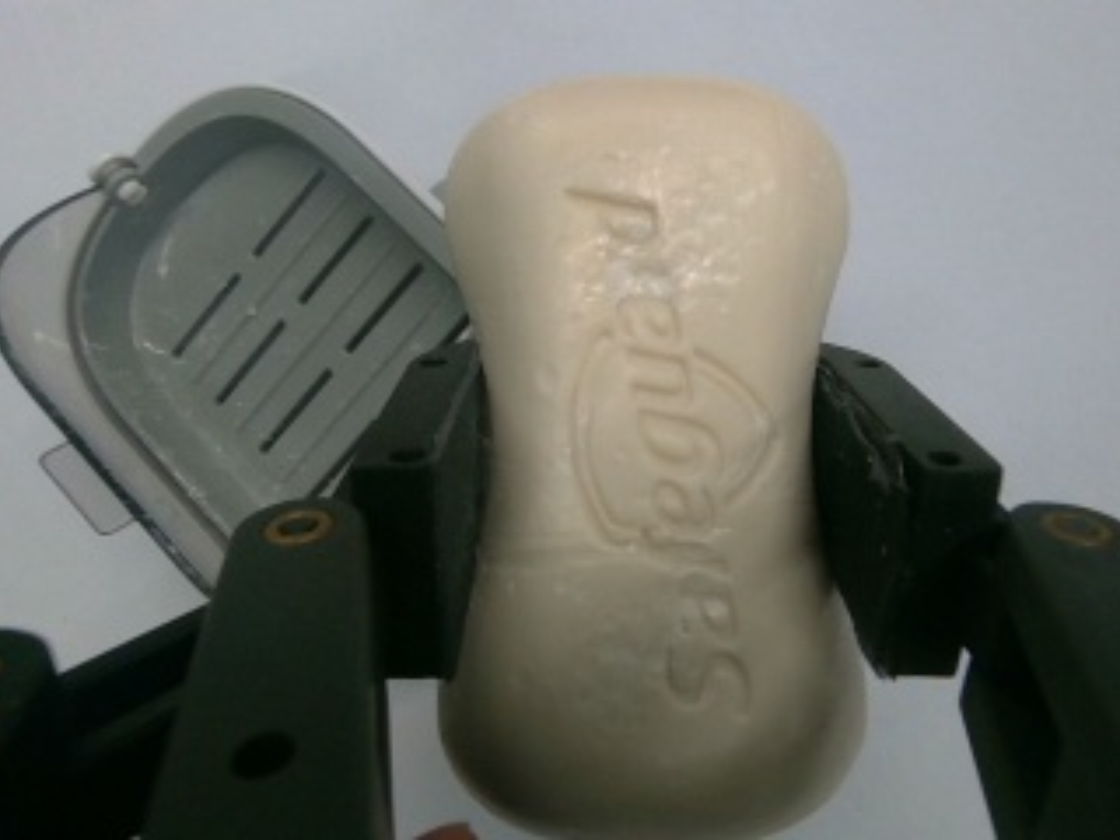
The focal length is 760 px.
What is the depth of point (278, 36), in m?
0.218
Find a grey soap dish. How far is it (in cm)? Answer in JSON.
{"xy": [222, 299], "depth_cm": 17.4}
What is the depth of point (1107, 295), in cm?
20.6
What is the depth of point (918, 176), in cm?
21.2
